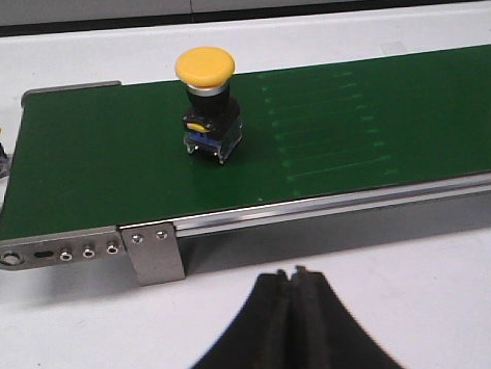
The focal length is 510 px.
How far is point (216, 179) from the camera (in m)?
0.359
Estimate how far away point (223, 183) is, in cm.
35.6
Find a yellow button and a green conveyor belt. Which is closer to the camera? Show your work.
Yellow button: pixel (203, 67), depth: about 32.3 cm
Green conveyor belt: pixel (103, 159), depth: about 36.9 cm
Depths: 32.3 < 36.9
Closer: yellow button
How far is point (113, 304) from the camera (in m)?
0.370
